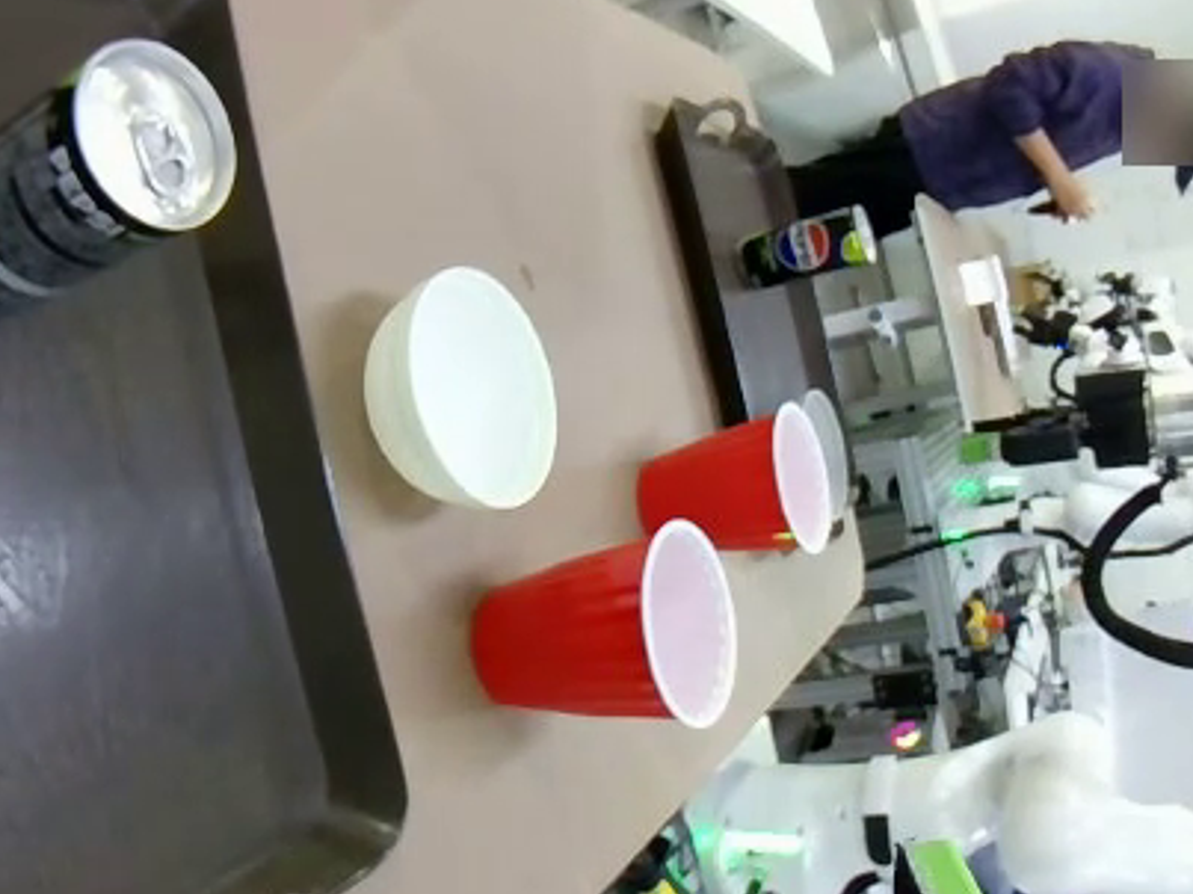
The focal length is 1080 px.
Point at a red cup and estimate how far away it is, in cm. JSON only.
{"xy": [623, 632], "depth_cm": 45.6}
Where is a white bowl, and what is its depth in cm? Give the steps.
Location: (457, 377)
Edges: (460, 267), (460, 504)
Apparent size = 504 - 267 = 237 px
Real size: about 10.8 cm
Depth = focal length * real size / apparent size = 1080 * 10.8 / 237 = 49.2 cm
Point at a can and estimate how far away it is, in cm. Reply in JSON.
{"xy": [116, 164], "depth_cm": 23.1}
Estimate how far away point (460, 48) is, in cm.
60.4
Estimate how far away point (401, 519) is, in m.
0.492
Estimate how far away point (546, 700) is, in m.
0.505
